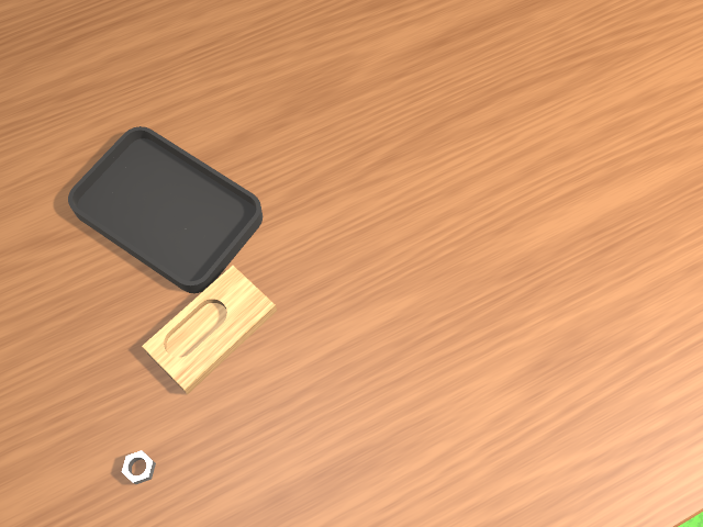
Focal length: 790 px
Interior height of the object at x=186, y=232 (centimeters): 1.3
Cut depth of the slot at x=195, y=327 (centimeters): 0.8
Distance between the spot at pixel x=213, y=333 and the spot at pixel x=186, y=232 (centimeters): 9.3
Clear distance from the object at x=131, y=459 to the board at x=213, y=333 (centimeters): 5.0
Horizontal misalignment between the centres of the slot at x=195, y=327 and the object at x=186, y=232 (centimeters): 10.8
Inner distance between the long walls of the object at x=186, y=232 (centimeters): 8.5
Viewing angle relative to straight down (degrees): 24
